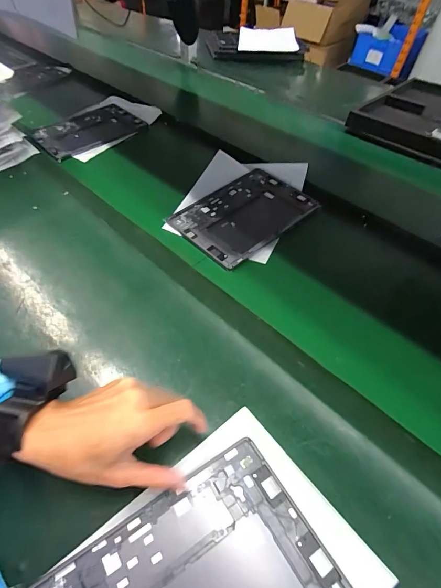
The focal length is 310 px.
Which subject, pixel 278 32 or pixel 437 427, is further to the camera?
pixel 278 32

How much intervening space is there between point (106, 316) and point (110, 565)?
0.293 m

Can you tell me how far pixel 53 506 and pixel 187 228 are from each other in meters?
0.448

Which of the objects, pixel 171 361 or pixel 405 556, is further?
pixel 171 361

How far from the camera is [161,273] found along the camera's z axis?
497 mm

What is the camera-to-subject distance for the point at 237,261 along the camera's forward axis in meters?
0.526

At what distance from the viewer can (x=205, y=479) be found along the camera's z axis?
32.0 cm

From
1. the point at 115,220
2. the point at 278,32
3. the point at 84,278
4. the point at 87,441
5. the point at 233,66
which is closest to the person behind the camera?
the point at 87,441

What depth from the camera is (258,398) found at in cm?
37.6

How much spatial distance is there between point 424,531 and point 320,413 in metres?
0.136

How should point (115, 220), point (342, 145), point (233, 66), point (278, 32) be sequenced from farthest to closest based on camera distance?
point (278, 32), point (233, 66), point (342, 145), point (115, 220)

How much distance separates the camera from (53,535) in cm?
29.7

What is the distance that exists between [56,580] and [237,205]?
0.592m

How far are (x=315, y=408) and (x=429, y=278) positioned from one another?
1.324 feet

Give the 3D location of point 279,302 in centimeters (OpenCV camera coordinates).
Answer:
(8.8, 1.6, 48.2)

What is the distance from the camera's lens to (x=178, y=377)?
1.290ft

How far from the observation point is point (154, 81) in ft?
3.569

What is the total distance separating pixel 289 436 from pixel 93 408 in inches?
8.64

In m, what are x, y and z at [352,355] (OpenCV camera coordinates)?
(0.172, 0.083, 0.419)

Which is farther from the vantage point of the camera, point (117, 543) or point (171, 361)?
point (171, 361)

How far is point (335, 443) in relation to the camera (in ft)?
1.143

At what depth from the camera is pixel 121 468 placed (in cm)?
25.5

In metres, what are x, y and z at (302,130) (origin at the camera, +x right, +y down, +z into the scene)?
(0.222, -0.443, 0.895)
